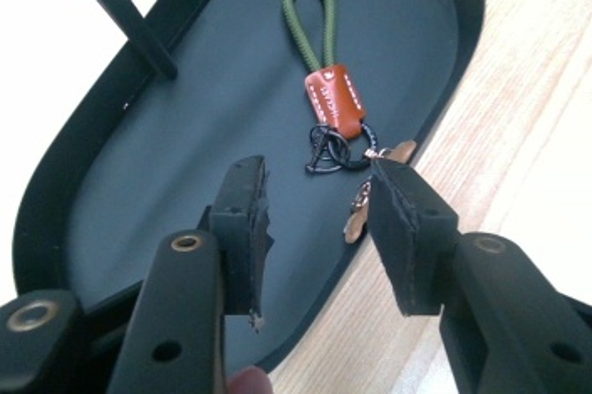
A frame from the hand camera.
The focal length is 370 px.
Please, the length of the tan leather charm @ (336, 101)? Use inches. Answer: Estimated 1.6in.
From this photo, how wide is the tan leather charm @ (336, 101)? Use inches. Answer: I'd estimate 1.0in.
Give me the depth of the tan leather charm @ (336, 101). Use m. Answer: Around 0.197m.
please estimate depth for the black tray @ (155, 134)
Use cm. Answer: Roughly 20.9cm from the viewpoint.
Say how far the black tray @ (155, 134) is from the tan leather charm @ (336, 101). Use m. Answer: approx 0.105m
